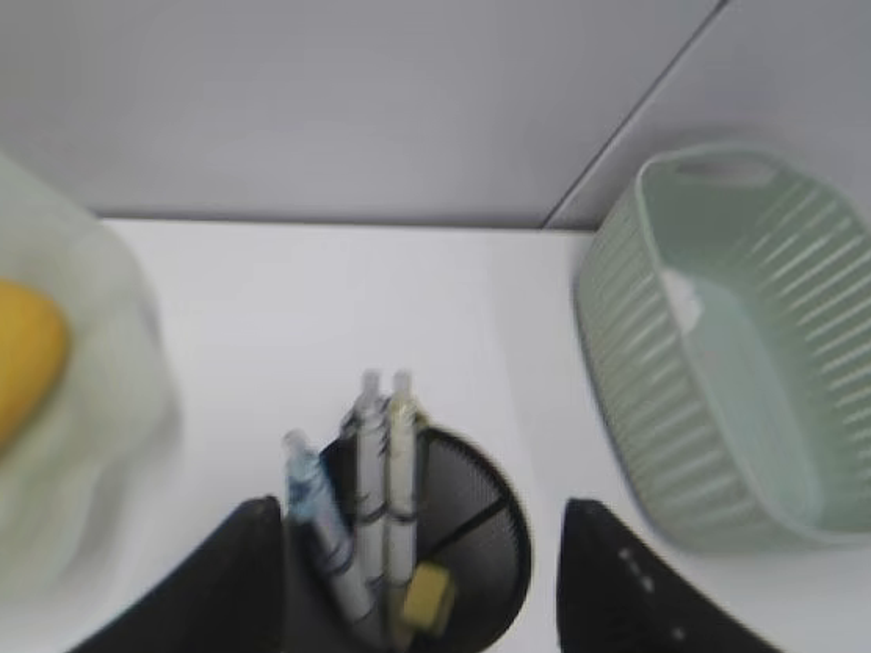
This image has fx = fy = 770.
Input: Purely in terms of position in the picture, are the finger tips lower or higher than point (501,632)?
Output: Higher
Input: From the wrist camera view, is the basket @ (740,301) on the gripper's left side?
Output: No
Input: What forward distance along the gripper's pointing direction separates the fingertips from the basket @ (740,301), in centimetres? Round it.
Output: 37 cm
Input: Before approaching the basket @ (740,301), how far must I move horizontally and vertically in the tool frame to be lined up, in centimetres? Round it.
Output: 21 cm right; 7 cm down
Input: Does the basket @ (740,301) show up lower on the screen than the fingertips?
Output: No
